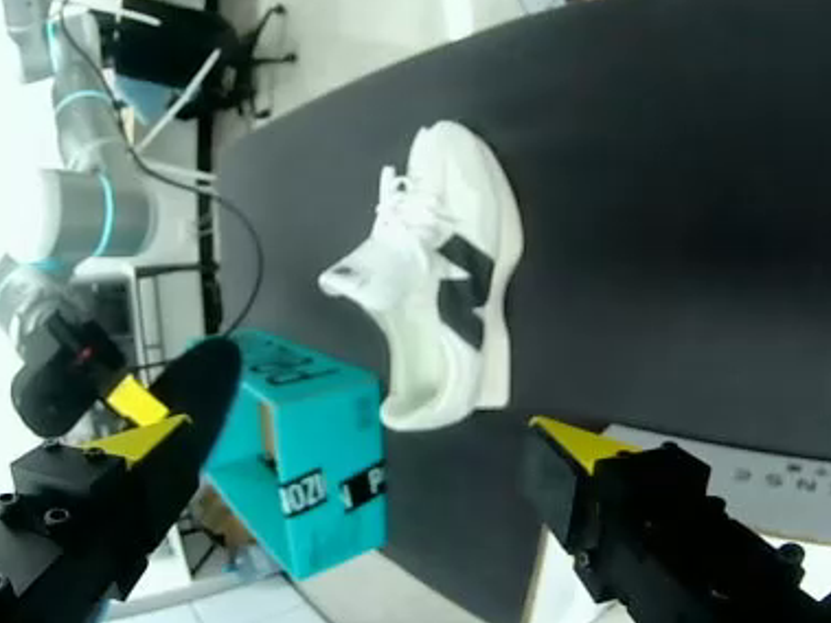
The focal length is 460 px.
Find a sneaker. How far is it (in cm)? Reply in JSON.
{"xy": [439, 270], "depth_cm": 39.6}
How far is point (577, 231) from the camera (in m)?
0.36
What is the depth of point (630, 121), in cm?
31.6
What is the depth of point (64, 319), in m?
0.31
